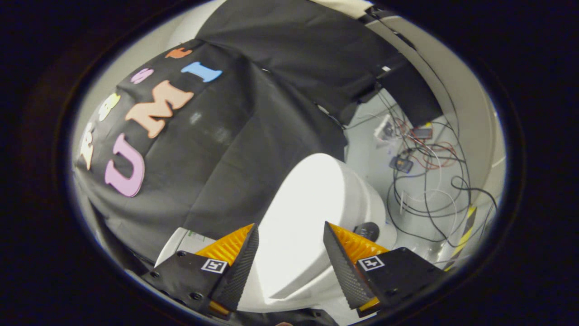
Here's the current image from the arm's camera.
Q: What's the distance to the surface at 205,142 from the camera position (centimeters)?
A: The surface at 205,142 sits about 62.7 centimeters away.
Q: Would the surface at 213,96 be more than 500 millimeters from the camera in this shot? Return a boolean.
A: True
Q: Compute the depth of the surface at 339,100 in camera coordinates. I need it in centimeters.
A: Looks like 98.4 centimeters.
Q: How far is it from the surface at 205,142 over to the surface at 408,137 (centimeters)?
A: My estimate is 100.5 centimeters.
